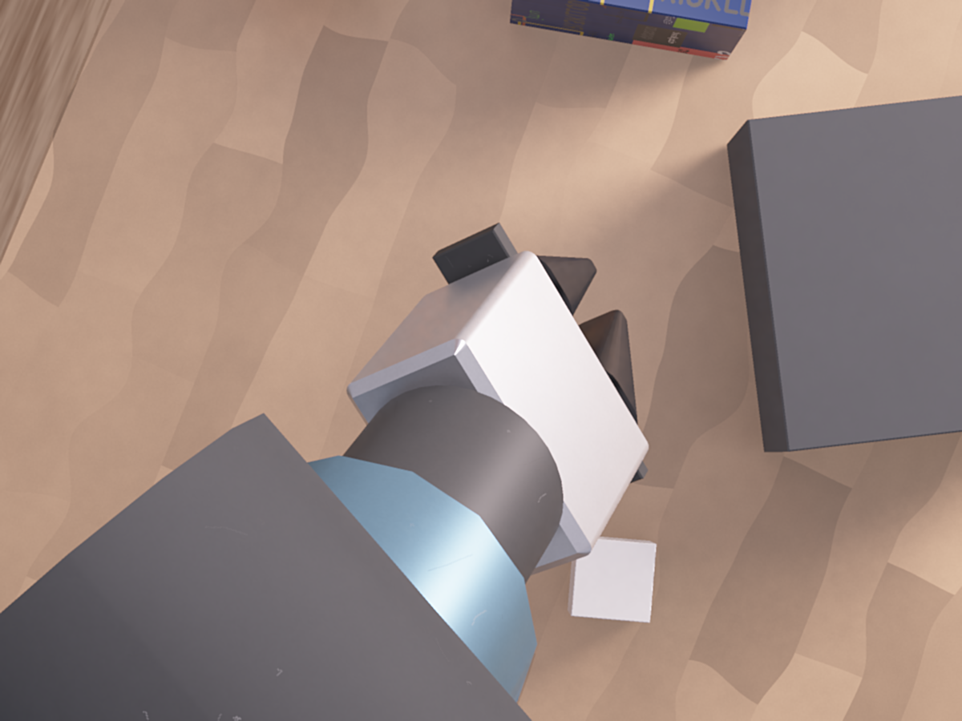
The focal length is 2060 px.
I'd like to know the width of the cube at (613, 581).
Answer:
3.8 centimetres
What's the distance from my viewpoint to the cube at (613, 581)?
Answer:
95.1 centimetres
